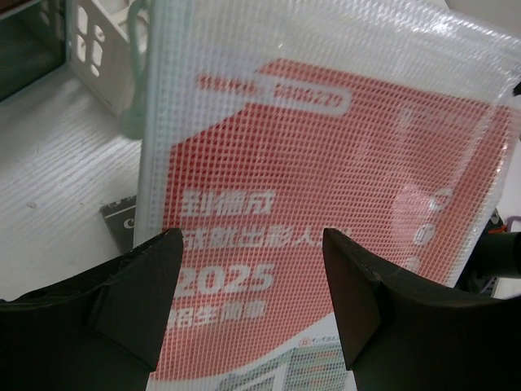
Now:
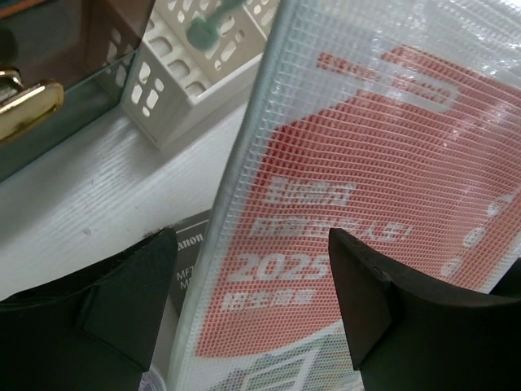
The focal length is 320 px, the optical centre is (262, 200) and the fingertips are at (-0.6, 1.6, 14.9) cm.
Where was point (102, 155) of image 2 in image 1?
[49, 122]
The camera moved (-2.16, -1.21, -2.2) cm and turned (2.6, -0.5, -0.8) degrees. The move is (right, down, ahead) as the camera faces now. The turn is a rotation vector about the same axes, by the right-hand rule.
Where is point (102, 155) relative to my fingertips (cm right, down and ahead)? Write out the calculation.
In image 1: (49, 122)
Lens distortion: small
With the camera's turn undone = (49, 122) rotated by (-2.6, 0.5, 0.8) degrees = (56, 135)
Parallax in x = 56 - 102 = -46 px
Pixels from centre = 56 - 262 = -206 px
Depth = (focal length · move right - pixels from centre · move ahead) / parallax = (320 · (-2.16) - (-206) · (-2.2)) / (-46) = (-691.2 - 453.2) / (-46) = -1144.4 / (-46) = 24.9 cm
Right of the camera = (x - centre x) · depth / focal length = (102 - 262) · 24.9 / 320 = -12.4 cm
Down from the camera = (y - centre y) · depth / focal length = (155 - 200) · 24.9 / 320 = -3.5 cm
From the fingertips = (right, down, depth) - fingertips = (-12.4, -3.5, 24.9) - (-0.6, 1.6, 14.9) = (-11.8, -5.1, 10.0) cm
Between the fingers? no
